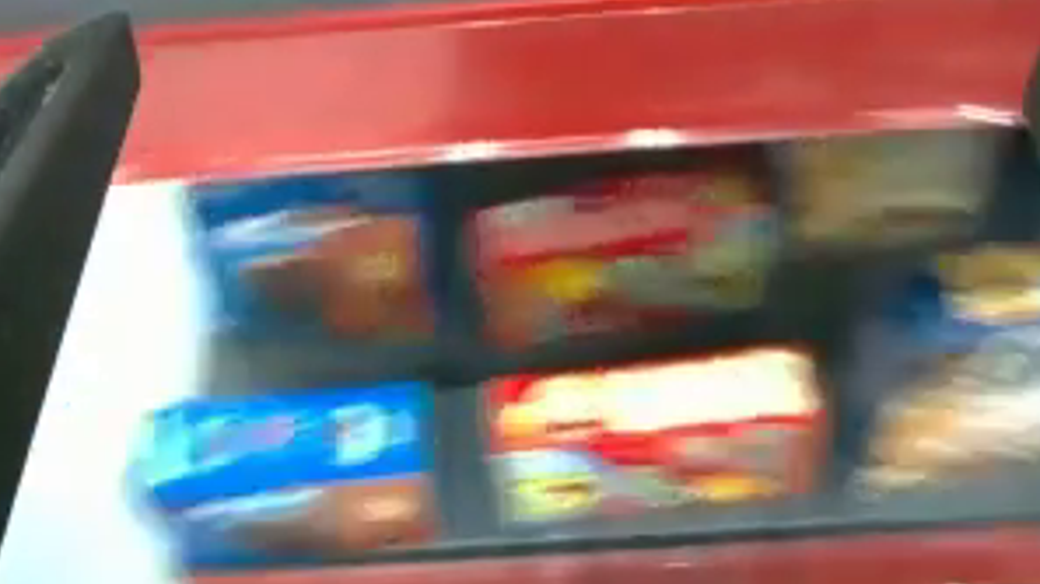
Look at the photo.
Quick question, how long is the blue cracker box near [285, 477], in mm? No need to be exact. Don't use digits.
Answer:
One hundred thirty-one millimetres.
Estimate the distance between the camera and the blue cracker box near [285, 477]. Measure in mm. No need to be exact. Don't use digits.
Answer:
Five hundred eighteen millimetres.
